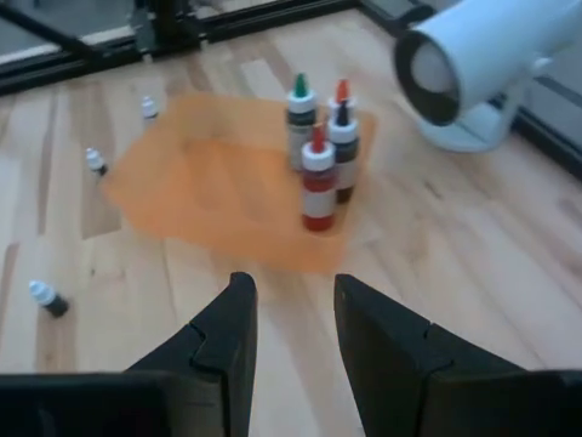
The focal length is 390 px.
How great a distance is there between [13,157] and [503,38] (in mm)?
621

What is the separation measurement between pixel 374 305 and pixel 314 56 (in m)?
0.647

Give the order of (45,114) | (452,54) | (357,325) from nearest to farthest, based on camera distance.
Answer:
(357,325) < (452,54) < (45,114)

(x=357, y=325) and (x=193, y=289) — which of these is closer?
(x=357, y=325)

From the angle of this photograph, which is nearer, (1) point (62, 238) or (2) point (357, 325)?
(2) point (357, 325)

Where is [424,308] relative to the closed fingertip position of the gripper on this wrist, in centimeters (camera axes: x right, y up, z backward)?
(11.5, -6.0, -24.5)

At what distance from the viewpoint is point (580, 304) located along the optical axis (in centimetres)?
35.2

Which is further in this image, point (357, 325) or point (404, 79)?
point (404, 79)

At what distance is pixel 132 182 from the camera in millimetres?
427

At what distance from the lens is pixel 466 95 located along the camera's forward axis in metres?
0.395

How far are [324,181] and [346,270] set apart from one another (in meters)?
0.089

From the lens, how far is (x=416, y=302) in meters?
0.359

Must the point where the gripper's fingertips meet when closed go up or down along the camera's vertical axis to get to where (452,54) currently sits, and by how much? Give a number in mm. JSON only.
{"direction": "up", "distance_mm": 172}

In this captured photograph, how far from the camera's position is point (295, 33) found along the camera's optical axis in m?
0.728

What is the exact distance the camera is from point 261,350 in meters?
0.334

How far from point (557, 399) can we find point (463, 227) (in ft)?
1.320

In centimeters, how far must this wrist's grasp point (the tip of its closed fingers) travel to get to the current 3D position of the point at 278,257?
27.8

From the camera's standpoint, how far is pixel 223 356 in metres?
0.063

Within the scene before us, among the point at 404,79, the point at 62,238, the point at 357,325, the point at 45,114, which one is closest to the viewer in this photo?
the point at 357,325

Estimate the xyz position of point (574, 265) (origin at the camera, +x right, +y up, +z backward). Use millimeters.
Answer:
(256, -43, -377)

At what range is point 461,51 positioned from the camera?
380mm

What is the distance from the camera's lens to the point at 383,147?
500 mm

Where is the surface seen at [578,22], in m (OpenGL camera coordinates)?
(0.282, 0.193, -0.410)

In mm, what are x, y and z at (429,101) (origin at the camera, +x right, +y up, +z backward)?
(153, 130, -452)

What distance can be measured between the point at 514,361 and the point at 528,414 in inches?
13.05

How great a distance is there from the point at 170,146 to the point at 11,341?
275mm

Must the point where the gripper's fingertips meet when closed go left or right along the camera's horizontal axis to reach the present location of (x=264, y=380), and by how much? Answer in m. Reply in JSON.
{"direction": "left", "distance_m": 0.023}
